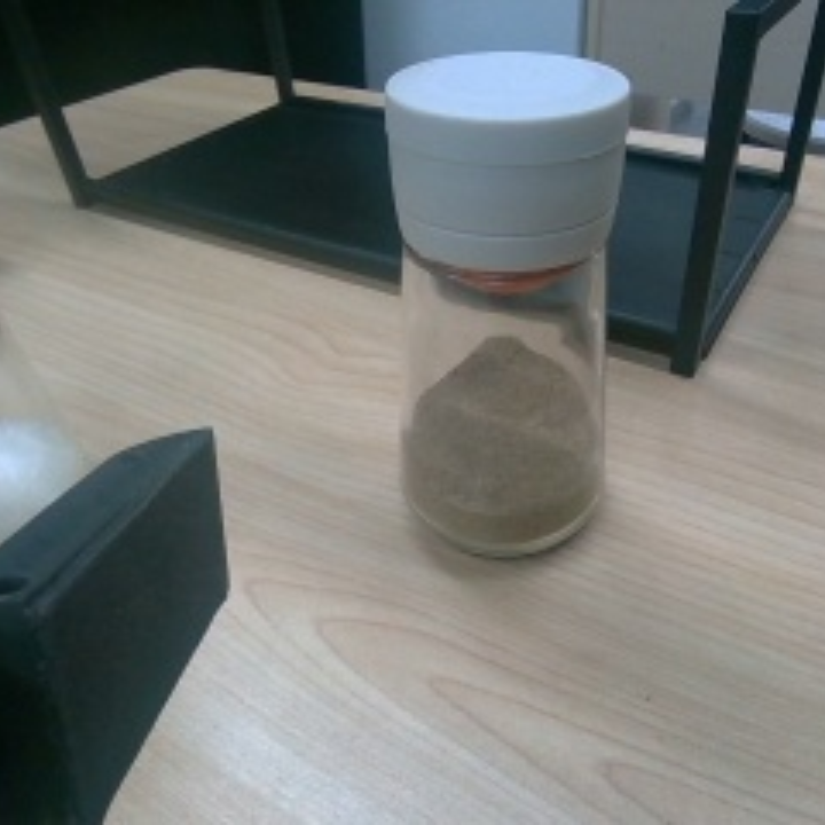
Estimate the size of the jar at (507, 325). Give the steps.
Actual span ≈ 14.9 cm
Edges: (507, 53), (507, 555)
Apparent span = 555 − 53 = 502 px
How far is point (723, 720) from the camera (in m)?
0.205
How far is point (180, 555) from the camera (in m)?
0.081
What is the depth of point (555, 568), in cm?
24.4
